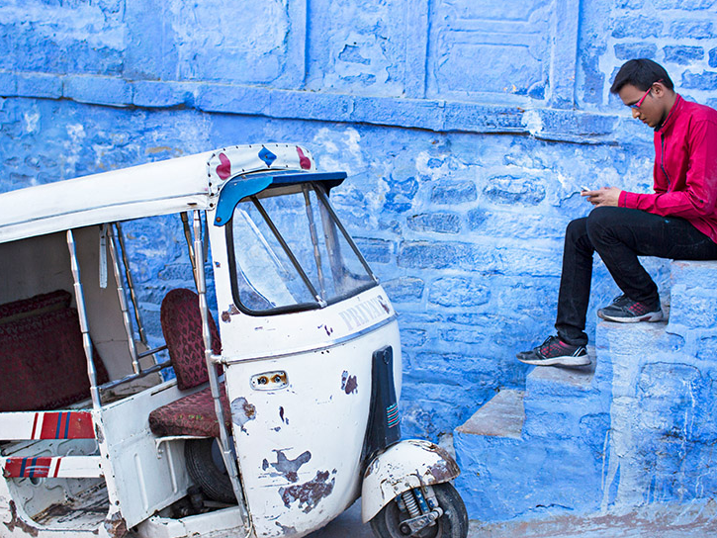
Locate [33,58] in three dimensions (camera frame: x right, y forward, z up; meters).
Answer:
(-2.43, 6.50, 1.57)

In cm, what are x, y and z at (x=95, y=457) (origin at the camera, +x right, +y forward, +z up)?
(-122, 400, -88)

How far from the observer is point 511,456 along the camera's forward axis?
15.5 feet

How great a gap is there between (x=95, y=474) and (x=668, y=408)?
2829 millimetres

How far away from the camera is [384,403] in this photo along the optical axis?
4157mm

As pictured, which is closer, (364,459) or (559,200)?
(364,459)

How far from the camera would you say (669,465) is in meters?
4.46

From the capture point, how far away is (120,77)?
6.39 m

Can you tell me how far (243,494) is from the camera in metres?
3.92

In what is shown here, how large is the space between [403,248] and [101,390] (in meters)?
2.38

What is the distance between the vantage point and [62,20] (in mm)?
6450

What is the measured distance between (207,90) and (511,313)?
2.65 metres

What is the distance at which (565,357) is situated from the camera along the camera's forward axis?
4.77 metres

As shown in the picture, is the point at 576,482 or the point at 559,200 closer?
the point at 576,482

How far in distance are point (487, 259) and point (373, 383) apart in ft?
6.77

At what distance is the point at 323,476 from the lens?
3917mm

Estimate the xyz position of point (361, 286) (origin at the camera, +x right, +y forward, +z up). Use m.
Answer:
(0.01, 4.40, -0.09)

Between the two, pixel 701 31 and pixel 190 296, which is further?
pixel 701 31

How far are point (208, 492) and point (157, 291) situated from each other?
2467 mm

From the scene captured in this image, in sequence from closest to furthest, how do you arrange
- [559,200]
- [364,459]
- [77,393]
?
1. [364,459]
2. [77,393]
3. [559,200]

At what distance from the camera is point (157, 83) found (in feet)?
20.5

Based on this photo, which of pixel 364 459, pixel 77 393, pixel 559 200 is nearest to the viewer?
pixel 364 459

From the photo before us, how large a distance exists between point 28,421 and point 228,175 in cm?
151
